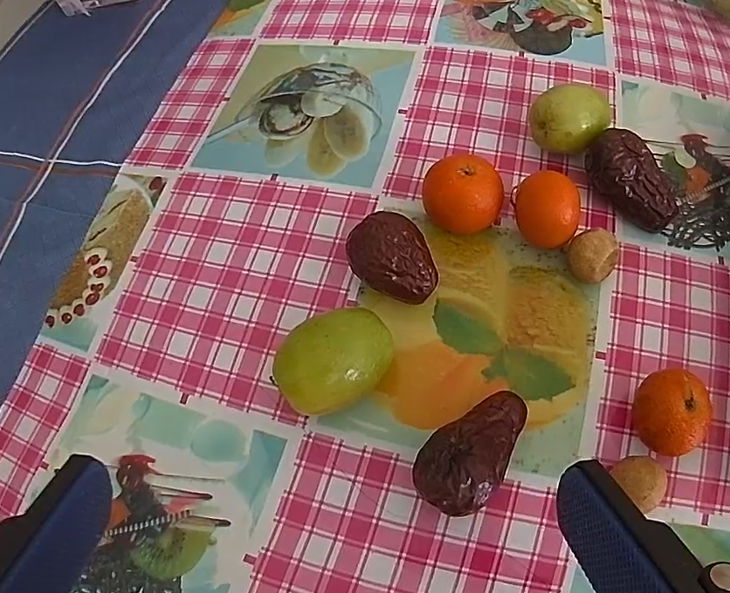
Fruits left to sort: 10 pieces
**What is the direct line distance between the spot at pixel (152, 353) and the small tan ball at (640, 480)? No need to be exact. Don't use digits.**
twenty-three centimetres

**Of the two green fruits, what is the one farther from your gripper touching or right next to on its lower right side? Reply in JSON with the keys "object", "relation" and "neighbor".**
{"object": "farther green fruit", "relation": "next to", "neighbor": "dark wrinkled date"}

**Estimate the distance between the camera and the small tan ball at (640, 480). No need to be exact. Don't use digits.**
eighteen centimetres

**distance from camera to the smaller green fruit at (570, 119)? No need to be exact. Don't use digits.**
twenty-four centimetres

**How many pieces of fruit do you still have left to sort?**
I still have 10 pieces of fruit left to sort.

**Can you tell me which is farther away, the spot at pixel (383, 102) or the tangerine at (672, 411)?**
the spot at pixel (383, 102)

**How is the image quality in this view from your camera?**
The picture is fairly clear and evenly lit, though a little soft and grainy.

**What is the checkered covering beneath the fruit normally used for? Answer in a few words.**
Covering and protecting a table

